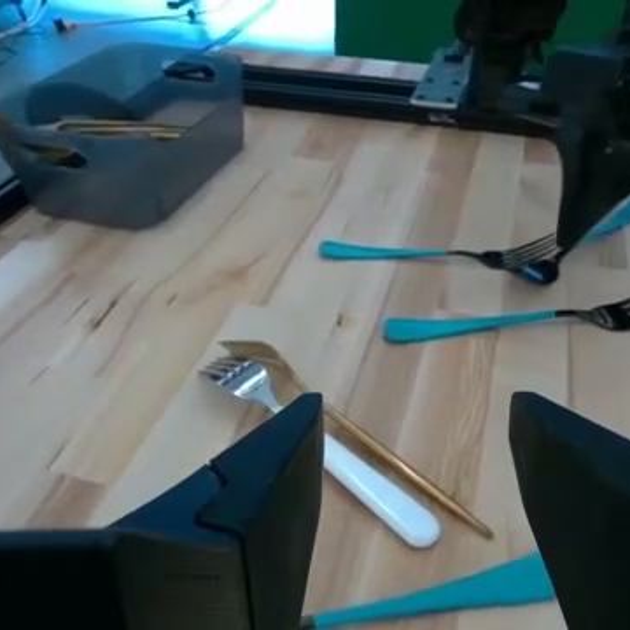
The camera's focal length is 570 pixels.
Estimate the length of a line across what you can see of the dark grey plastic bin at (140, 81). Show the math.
Real span ≈ 21.1 cm
Edge pixels: (25, 188), (241, 83)
Span in pixels = sqrt((241 - 25)^2 + (188 - 83)^2) = 240 px
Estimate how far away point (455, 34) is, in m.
0.570
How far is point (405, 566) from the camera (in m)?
0.252
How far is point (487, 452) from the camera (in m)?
0.298
